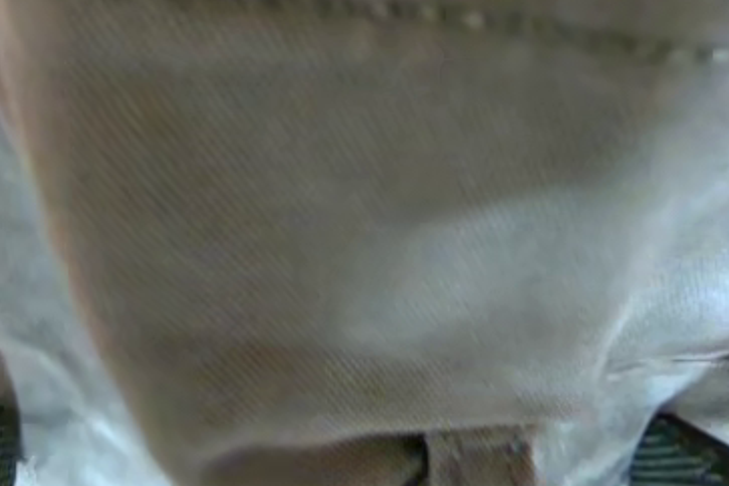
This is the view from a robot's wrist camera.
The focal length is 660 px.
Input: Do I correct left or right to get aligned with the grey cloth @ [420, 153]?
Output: From what I can see, right.
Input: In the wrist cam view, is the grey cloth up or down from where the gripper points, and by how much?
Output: Should be 0.044 m up.
